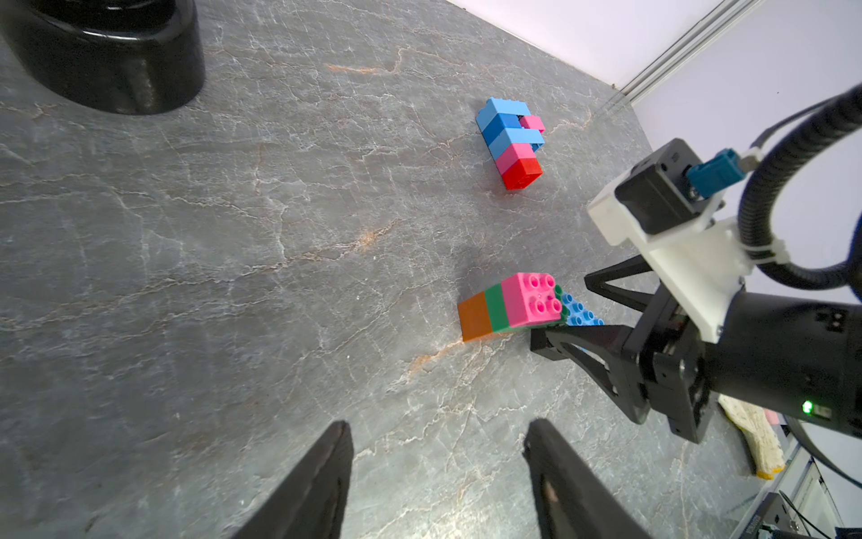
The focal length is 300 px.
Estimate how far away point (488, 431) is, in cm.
24.1
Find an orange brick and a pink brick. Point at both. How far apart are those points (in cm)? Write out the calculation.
Orange brick: pixel (471, 309), depth ≈ 24.9 cm
Pink brick: pixel (534, 306), depth ≈ 19.9 cm
Offset across the image ≈ 3.6 cm
Depth offset = 24.9 - 19.9 = 5.0 cm
Distance = sqrt(offset across the image^2 + depth offset^2) = sqrt(3.6^2 + 5.0^2) = 6.2 cm
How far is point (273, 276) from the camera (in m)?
0.202
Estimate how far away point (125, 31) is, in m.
0.159
